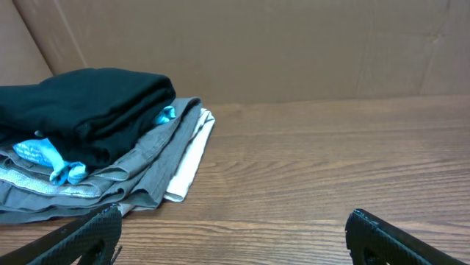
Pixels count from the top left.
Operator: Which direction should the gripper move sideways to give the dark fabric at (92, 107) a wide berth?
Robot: Right.
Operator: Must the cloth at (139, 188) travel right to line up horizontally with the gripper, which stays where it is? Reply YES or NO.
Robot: YES.
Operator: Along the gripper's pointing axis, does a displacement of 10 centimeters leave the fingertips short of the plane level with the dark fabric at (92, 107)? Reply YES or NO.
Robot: YES.
